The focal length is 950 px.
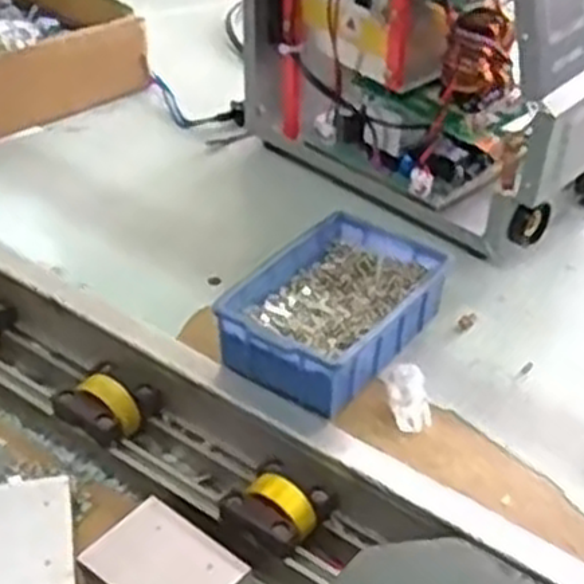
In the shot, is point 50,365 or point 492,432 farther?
point 50,365

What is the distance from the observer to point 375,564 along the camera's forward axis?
0.50m

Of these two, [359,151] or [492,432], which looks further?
[359,151]

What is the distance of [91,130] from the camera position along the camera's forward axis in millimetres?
885

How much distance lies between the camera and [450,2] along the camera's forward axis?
2.198 ft

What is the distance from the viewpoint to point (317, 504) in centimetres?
58.1

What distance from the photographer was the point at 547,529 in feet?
1.73

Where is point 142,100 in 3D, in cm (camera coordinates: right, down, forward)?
(-13.6, -17.5, 93.2)

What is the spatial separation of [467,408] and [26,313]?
34.0 centimetres

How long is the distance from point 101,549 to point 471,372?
10.48 inches

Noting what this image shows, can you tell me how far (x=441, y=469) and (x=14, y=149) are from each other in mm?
489

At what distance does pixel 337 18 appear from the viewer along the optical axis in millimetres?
746

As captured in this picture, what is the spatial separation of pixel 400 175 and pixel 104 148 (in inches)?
10.33

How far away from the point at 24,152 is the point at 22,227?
0.278 ft

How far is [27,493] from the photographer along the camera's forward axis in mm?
604

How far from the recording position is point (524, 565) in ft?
1.66

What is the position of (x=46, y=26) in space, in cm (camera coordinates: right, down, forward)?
(-23.3, -25.1, 98.0)

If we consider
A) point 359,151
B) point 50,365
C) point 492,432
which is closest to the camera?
point 492,432

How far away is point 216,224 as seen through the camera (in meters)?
0.80

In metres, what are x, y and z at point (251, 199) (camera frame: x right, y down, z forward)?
(-0.032, -0.075, 0.819)

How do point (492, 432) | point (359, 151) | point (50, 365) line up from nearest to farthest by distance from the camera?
point (492, 432)
point (50, 365)
point (359, 151)

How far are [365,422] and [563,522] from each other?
0.14 metres
